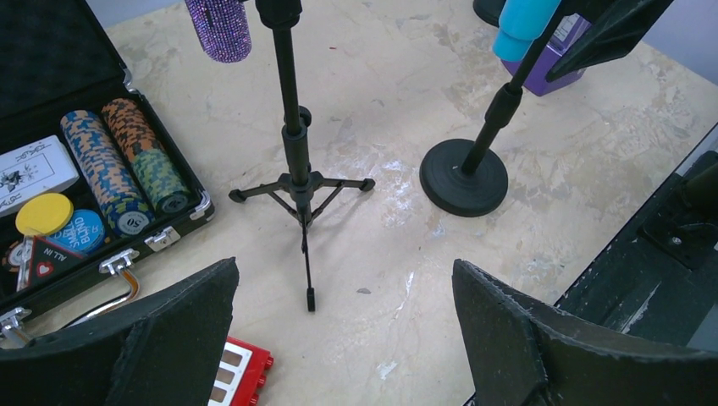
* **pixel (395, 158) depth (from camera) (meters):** 0.469
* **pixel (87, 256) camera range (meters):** 0.336
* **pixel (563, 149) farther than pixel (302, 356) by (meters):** 0.151
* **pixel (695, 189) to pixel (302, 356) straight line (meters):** 0.498
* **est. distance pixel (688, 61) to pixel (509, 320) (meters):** 0.784
